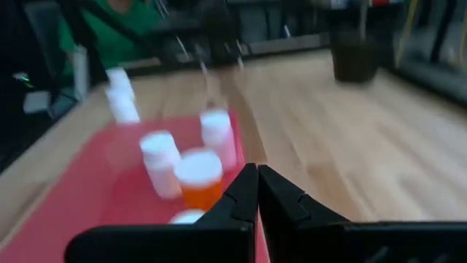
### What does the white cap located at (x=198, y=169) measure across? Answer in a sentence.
Measured across, the white cap located at (x=198, y=169) comes to 46 mm.

